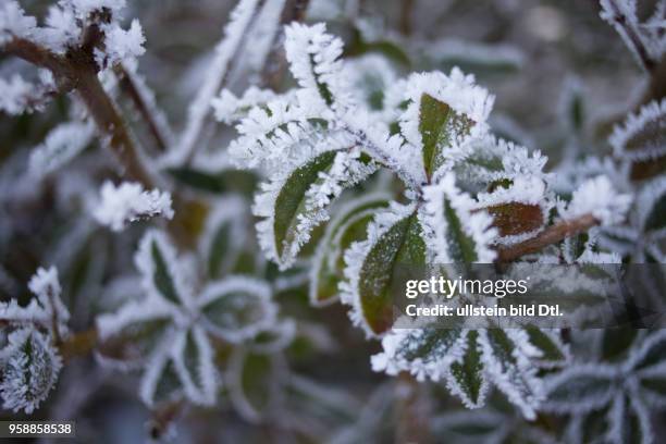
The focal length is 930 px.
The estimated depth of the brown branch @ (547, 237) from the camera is 234mm.
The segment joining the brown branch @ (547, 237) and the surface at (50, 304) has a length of 139mm.
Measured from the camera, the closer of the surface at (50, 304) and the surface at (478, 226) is the surface at (478, 226).
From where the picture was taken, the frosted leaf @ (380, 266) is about 249mm away.
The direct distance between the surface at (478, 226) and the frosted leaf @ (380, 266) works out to 36mm.
